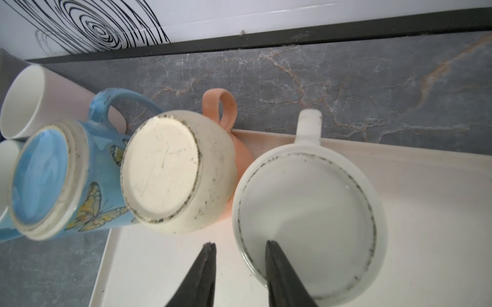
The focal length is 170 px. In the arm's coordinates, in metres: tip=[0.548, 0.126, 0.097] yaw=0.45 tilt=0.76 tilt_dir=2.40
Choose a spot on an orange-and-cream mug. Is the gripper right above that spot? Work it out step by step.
Orange-and-cream mug: at (162, 170)
Going straight down, the gripper lands at: (240, 248)
Gap right in the picture ≈ -0.052 m
Gap up in the picture ≈ 0.043 m
Picture right, in the arm's axes = (cos(yaw), sin(yaw)) = (cos(0.45), sin(0.45)) = (0.900, 0.435)
Picture up, in the arm's axes = (-sin(yaw), cos(yaw)) = (-0.435, 0.900)
Move = gap right × picture right + gap up × picture up = -0.052 × (0.900, 0.435) + 0.043 × (-0.435, 0.900) = (-0.066, 0.016) m
New position = tip + move = (0.548, 0.126) + (-0.066, 0.016) = (0.482, 0.142) m
Distance to move = √((-0.066)² + 0.016²) = 0.068 m
Lined up (within 0.02 m)? 0.068 ≥ 0.02, so no
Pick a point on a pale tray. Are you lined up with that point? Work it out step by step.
Pale tray: at (426, 198)
Going straight down, the gripper lands at: (240, 248)
Gap right in the picture ≈ 0.129 m
Gap up in the picture ≈ 0.024 m
Picture right, in the arm's axes = (cos(yaw), sin(yaw)) = (cos(0.45), sin(0.45)) = (0.900, 0.435)
Picture up, in the arm's axes = (-sin(yaw), cos(yaw)) = (-0.435, 0.900)
Move = gap right × picture right + gap up × picture up = 0.129 × (0.900, 0.435) + 0.024 × (-0.435, 0.900) = (0.106, 0.078) m
New position = tip + move = (0.548, 0.126) + (0.106, 0.078) = (0.654, 0.204) m
Distance to move = √(0.106² + 0.078²) = 0.132 m
Lined up (within 0.02 m)? 0.132 ≥ 0.02, so no
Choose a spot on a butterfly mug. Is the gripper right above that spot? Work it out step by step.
Butterfly mug: at (45, 178)
Going straight down, the gripper lands at: (240, 248)
Gap right in the picture ≈ -0.131 m
Gap up in the picture ≈ 0.039 m
Picture right, in the arm's axes = (cos(yaw), sin(yaw)) = (cos(0.45), sin(0.45)) = (0.900, 0.435)
Picture up, in the arm's axes = (-sin(yaw), cos(yaw)) = (-0.435, 0.900)
Move = gap right × picture right + gap up × picture up = -0.131 × (0.900, 0.435) + 0.039 × (-0.435, 0.900) = (-0.135, -0.022) m
New position = tip + move = (0.548, 0.126) + (-0.135, -0.022) = (0.413, 0.104) m
Distance to move = √((-0.135)² + (-0.022)²) = 0.137 m
Lined up (within 0.02 m)? 0.137 ≥ 0.02, so no
